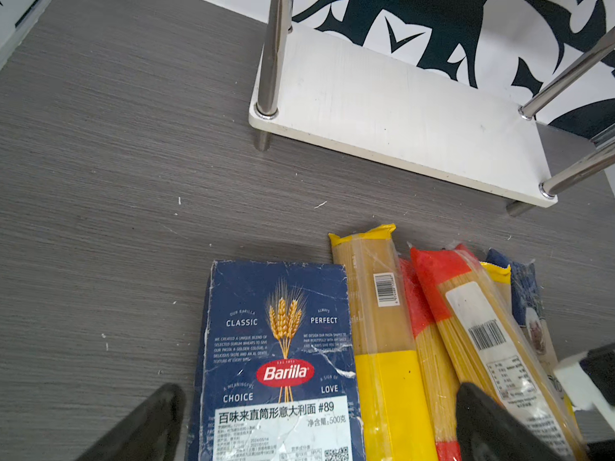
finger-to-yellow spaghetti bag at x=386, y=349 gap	9.0 inches
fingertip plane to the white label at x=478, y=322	6.3 inches
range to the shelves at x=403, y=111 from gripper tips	17.5 inches
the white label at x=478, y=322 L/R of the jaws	Right
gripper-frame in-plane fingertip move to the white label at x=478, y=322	6.7 inches to the right, 4.4 inches down
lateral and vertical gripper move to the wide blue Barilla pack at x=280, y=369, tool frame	1.1 inches to the left, 4.6 inches down
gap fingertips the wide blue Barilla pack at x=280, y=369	6.4 inches
